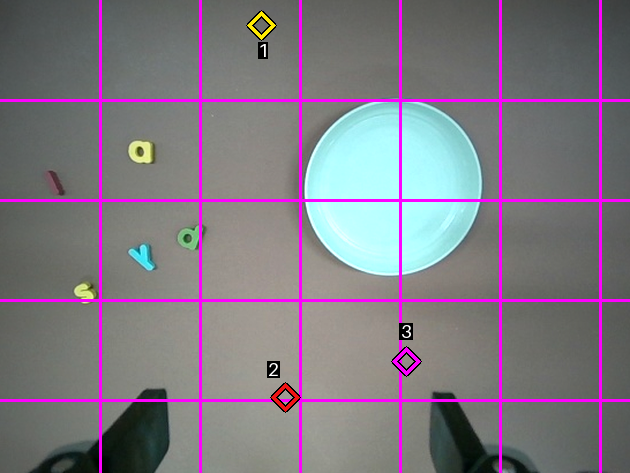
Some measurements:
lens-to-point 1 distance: 48.2 centimeters.
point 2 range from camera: 59.9 centimeters.
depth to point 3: 57.9 centimeters.
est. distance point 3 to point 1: 44.0 centimeters.
